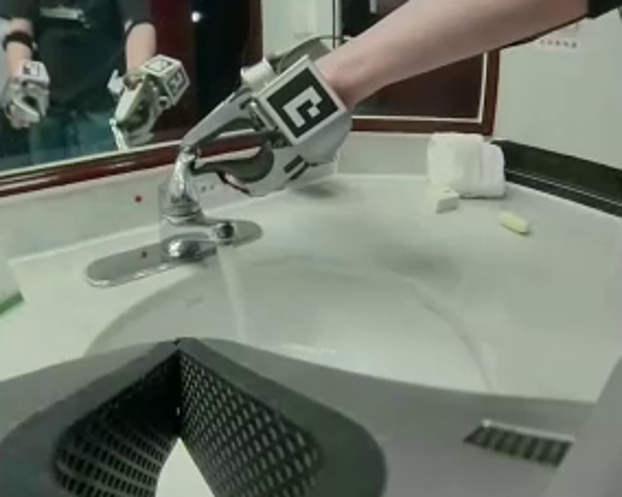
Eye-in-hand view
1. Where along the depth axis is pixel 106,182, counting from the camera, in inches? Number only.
15.7
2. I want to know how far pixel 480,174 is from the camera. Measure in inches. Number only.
27.5
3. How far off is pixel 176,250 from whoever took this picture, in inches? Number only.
16.5
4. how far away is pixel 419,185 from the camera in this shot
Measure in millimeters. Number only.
770
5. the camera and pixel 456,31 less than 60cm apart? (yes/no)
yes
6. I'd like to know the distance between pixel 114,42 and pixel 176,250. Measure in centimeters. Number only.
90.1
